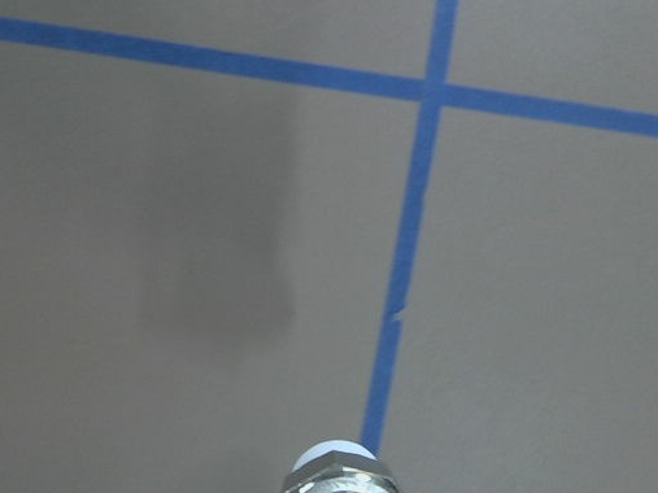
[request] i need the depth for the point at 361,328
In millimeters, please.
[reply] About 286 mm.
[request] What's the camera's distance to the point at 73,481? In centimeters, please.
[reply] About 28.8 cm.
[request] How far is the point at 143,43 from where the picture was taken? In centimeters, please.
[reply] About 26.9 cm.
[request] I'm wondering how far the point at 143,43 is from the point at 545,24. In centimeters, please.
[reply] About 18.0 cm.
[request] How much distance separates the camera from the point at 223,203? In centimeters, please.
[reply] About 27.8 cm.
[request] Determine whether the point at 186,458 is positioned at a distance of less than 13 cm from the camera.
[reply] No.
